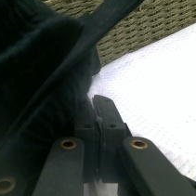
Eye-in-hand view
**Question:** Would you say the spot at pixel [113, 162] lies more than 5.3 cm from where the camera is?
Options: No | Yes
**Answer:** Yes

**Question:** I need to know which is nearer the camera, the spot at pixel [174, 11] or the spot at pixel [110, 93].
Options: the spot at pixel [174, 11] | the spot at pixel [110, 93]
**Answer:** the spot at pixel [110, 93]

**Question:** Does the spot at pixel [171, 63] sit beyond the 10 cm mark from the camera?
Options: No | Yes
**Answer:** Yes

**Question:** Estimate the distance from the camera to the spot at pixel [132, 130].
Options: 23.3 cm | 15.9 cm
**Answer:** 23.3 cm

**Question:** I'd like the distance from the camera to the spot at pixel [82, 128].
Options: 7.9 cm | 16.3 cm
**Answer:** 7.9 cm

